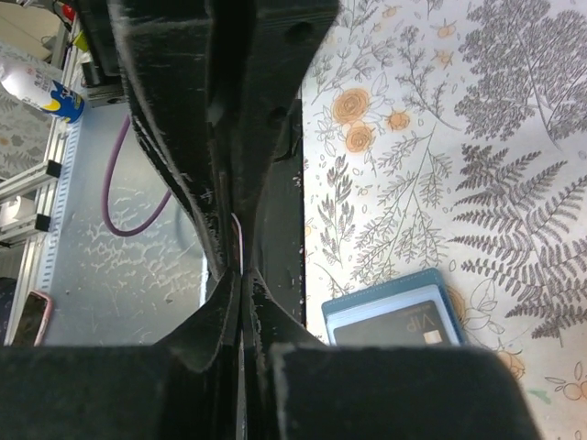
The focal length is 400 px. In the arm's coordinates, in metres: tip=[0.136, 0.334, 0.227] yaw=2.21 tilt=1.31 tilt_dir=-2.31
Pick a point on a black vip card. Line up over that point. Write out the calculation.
Black vip card: pixel (410, 325)
Spot straight below the gripper: (403, 326)
Offset right in the image ≈ 0.005 m
Offset up in the image ≈ 0.000 m
Image right, in the arm's axes = (cos(yaw), sin(yaw)) = (cos(2.21), sin(2.21)) = (-0.597, 0.803)
Image up, in the arm's axes = (-sin(yaw), cos(yaw)) = (-0.803, -0.597)
Move = offset right * image right + offset up * image up = 0.005 * (-0.597, 0.803) + 0.000 * (-0.803, -0.597) = (-0.003, 0.004) m
New position = tip + move = (0.136, 0.334) + (-0.003, 0.004) = (0.133, 0.338) m
Distance to move = sqrt((-0.003)^2 + 0.004^2) = 0.005 m
Lined up before moving (within 0.02 m)? 0.005 < 0.02, so yes
